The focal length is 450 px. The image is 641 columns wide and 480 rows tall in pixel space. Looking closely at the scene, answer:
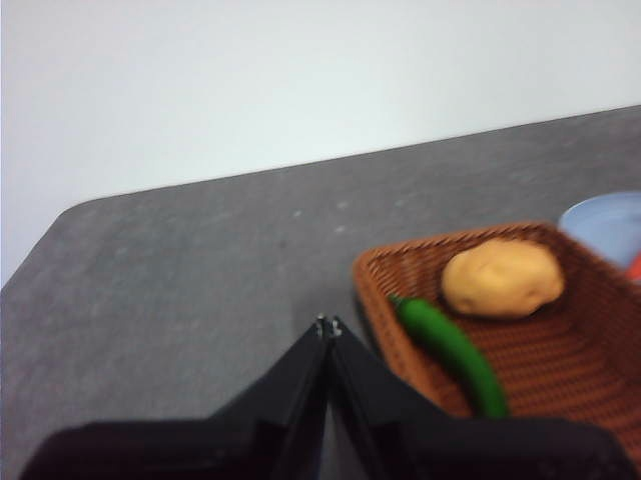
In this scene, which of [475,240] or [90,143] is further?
[90,143]

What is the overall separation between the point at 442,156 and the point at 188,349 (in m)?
0.532

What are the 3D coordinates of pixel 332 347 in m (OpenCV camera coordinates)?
(0.001, 0.026, 0.111)

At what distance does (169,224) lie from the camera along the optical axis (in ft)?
2.172

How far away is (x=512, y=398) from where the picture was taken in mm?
319

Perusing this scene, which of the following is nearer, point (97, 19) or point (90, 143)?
point (97, 19)

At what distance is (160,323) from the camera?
1.521ft

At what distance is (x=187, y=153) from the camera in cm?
78.0

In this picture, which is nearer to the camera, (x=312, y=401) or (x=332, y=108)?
(x=312, y=401)

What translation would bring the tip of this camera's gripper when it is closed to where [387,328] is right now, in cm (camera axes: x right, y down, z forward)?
(4.2, 3.5, 18.9)

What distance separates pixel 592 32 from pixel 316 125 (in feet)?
1.677

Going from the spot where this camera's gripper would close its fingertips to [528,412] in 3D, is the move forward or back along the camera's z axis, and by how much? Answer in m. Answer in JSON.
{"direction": "forward", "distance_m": 0.175}

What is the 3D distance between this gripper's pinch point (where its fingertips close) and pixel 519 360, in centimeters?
26.8

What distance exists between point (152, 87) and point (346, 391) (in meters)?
0.737

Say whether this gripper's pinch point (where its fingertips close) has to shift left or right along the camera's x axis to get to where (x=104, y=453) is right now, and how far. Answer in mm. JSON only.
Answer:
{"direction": "left", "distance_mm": 26}

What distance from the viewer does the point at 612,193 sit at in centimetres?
58.8

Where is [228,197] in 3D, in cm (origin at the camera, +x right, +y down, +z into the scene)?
(-15.9, -6.9, 72.7)

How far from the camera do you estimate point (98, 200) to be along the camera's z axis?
780mm

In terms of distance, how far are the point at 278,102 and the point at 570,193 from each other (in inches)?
18.35

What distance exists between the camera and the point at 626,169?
0.640m

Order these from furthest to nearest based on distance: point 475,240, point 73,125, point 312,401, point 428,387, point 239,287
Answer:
point 73,125
point 239,287
point 475,240
point 428,387
point 312,401

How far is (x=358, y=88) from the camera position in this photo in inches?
30.66

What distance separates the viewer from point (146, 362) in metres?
0.415

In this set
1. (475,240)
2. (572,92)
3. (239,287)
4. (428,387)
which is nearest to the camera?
(428,387)

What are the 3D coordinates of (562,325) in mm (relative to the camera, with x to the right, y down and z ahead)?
(192, 70, 375)

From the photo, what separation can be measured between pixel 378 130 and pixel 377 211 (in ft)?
0.843

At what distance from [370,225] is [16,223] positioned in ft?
2.010
